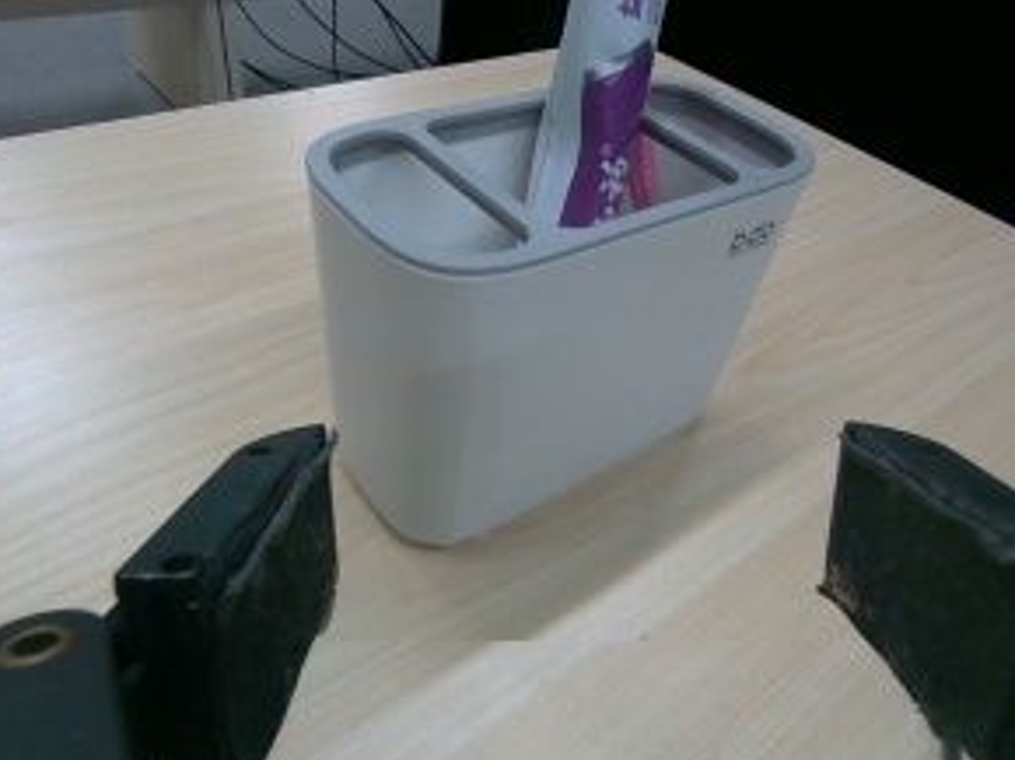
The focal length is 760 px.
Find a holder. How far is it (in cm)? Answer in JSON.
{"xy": [537, 327], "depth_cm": 19.6}
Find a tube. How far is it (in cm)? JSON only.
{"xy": [607, 117], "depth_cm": 22.8}
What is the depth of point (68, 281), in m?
0.326
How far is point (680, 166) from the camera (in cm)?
24.5
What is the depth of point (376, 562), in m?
0.244
